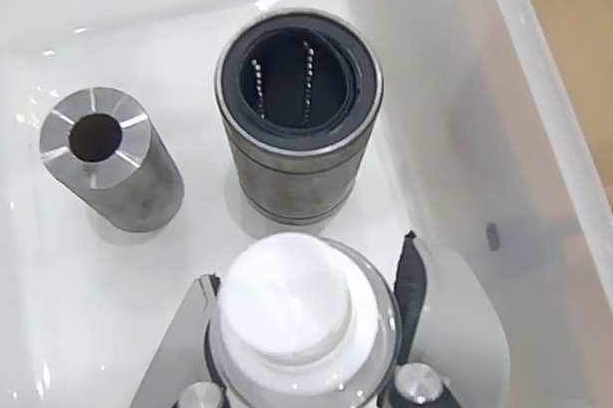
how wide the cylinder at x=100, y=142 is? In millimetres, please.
35 mm
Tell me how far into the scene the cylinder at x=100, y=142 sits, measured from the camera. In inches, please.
6.5 in
